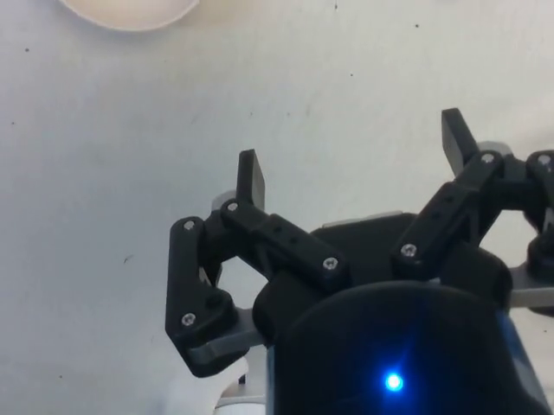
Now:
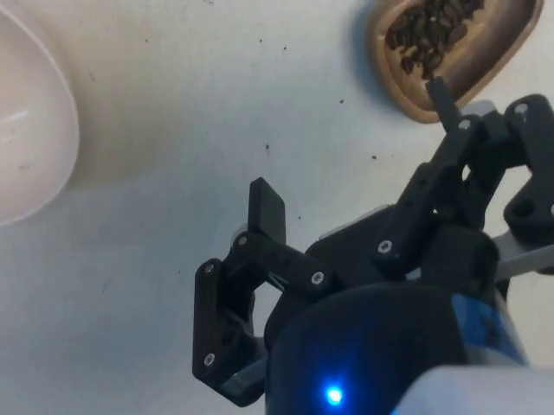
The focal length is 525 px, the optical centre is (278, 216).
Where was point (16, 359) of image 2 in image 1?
[113, 183]
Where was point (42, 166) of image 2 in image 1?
out of view
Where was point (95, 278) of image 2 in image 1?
[187, 115]
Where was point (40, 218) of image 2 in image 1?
[155, 54]
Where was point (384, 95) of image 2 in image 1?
out of view
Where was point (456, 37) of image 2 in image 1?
out of view
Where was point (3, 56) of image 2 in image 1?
out of view
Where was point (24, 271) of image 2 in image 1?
[134, 101]
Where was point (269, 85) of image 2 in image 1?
out of view
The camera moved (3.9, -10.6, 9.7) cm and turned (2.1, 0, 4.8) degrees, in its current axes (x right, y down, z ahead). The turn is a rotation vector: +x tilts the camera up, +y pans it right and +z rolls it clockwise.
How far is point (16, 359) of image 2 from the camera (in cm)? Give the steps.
In image 1: (113, 183)
Lens distortion: small
Corrected for the turn = (113, 183) rotated by (-2.1, 0, -4.8) degrees = (112, 216)
Disparity in y = 216 − 359 = -143 px
Pixels from centre = 216 − 216 = 0 px
Depth = (focal length × move down − pixels from centre × move ahead) / disparity = (525 × (-10.6) − 0 × 9.7) / (-143) = (-5565 − 0) / (-143) = -5565 / (-143) = 38.9 cm
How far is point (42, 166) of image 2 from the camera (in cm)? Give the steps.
In image 1: out of view, so can't triangulate
Estimated depth ≈ 28.2 cm
